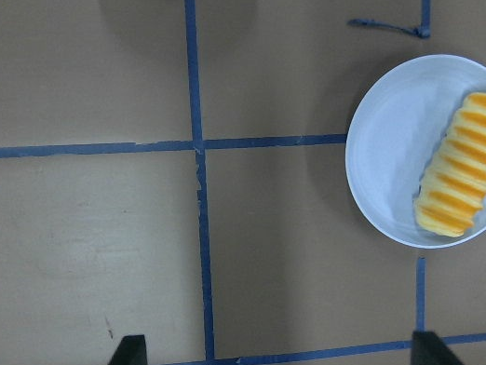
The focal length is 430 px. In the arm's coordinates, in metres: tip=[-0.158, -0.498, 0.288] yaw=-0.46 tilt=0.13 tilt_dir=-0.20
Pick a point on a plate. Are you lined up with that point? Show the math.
Plate: pixel (388, 148)
Spot straight below the gripper: (222, 219)
Gap right in the image ≈ 0.181 m
Gap up in the image ≈ 0.071 m
Image right, in the arm's axes = (cos(yaw), sin(yaw)) = (cos(-0.46), sin(-0.46)) = (0.896, -0.444)
Image up, in the arm's axes = (-sin(yaw), cos(yaw)) = (0.444, 0.896)
Move = gap right × image right + gap up × image up = 0.181 × (0.896, -0.444) + 0.071 × (0.444, 0.896) = (0.194, -0.017) m
Goal = tip + move = (-0.158, -0.498) + (0.194, -0.017) = (0.036, -0.515) m
Length of the move = √(0.194² + (-0.017)²) = 0.195 m
Lined up (within 0.02 m)? 0.195 ≥ 0.02, so no
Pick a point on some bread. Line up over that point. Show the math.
Bread: pixel (464, 176)
Spot straight below the gripper: (222, 219)
Gap right in the image ≈ 0.243 m
Gap up in the image ≈ 0.041 m
Image right, in the arm's axes = (cos(yaw), sin(yaw)) = (cos(-0.46), sin(-0.46)) = (0.896, -0.444)
Image up, in the arm's axes = (-sin(yaw), cos(yaw)) = (0.444, 0.896)
Move = gap right × image right + gap up × image up = 0.243 × (0.896, -0.444) + 0.041 × (0.444, 0.896) = (0.236, -0.071) m
Goal = tip + move = (-0.158, -0.498) + (0.236, -0.071) = (0.078, -0.569) m
Length of the move = √(0.236² + (-0.071)²) = 0.246 m
Lined up before moving (within 0.02 m)? 0.246 ≥ 0.02, so no
